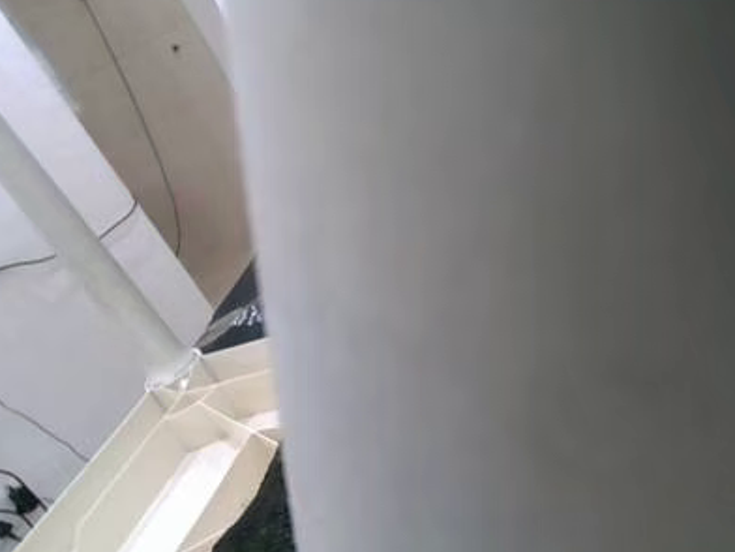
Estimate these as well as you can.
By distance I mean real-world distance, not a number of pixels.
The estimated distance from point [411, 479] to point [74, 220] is 0.528 m.
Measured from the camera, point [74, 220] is 0.538 m away.
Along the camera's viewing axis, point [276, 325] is 0.059 m out.
